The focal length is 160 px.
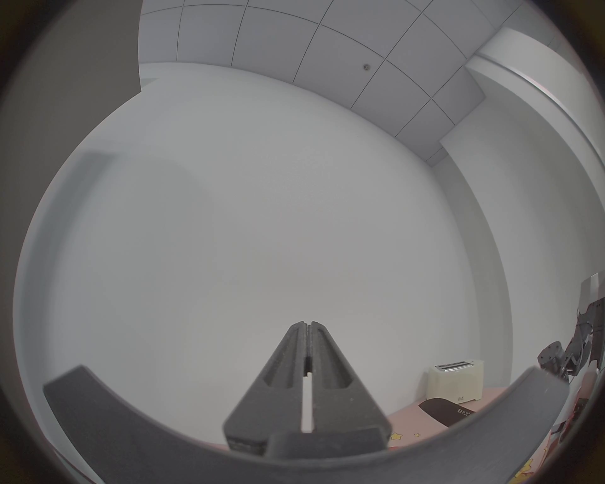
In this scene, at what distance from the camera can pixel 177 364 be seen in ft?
0.79

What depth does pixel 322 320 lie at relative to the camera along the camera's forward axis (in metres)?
0.40

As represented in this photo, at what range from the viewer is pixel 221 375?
27.3 centimetres

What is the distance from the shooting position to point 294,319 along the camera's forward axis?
372 mm

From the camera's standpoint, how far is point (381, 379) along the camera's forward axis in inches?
16.54

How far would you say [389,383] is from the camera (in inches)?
16.80

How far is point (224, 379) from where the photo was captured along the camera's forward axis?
10.68 inches
